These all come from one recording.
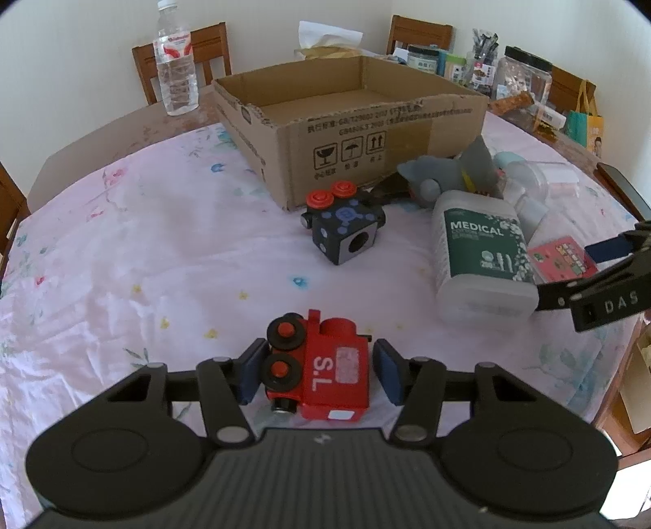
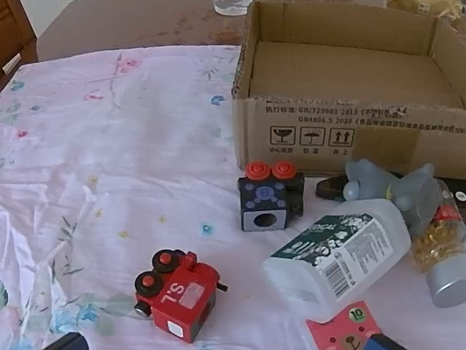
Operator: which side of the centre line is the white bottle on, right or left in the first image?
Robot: left
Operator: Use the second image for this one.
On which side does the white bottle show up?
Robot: right
